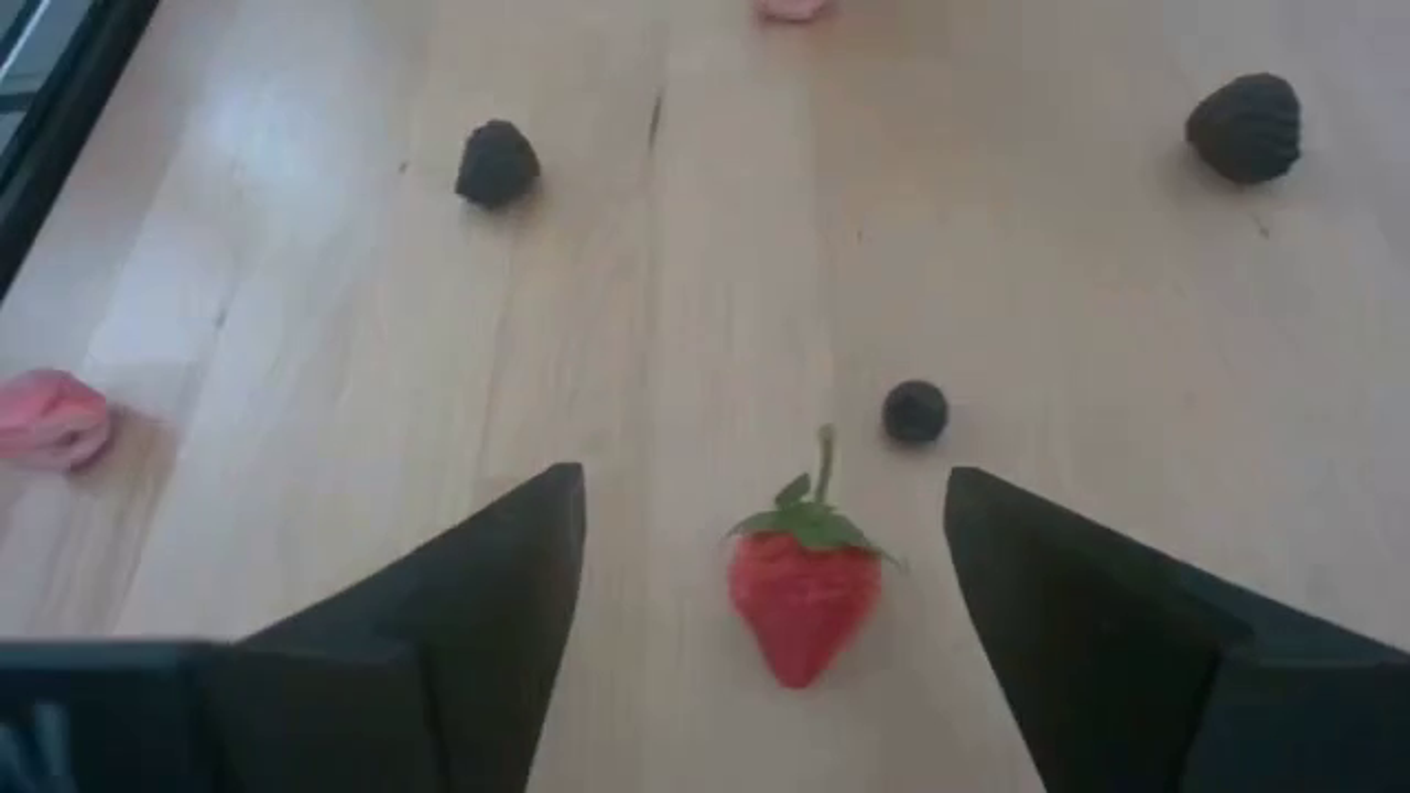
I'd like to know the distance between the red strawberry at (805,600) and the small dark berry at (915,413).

55 millimetres

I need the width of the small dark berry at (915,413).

15 millimetres

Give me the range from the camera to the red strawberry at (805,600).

134 millimetres

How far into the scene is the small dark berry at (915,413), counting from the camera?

165 millimetres

